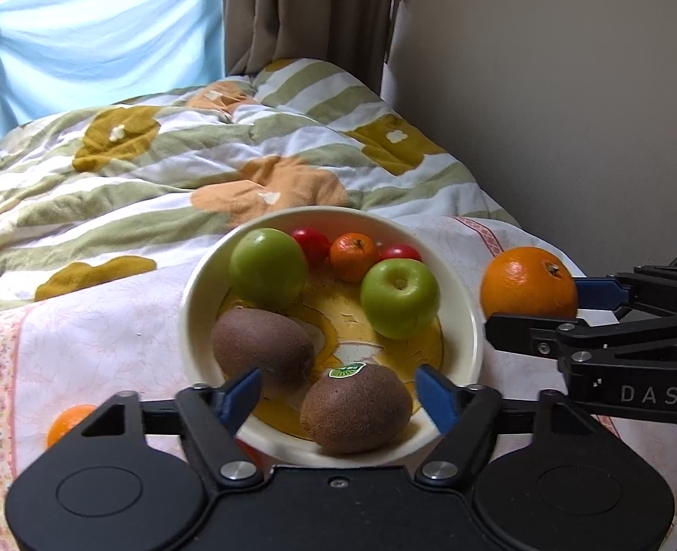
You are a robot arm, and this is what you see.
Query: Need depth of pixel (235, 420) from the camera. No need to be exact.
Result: 107 mm
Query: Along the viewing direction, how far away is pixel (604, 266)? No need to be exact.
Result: 622 mm
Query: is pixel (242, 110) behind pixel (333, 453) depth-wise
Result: Yes
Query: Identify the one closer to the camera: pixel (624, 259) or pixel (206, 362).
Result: Pixel (206, 362)
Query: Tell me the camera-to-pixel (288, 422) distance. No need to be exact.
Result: 187 mm
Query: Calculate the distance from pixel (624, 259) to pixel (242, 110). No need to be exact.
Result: 1031 mm
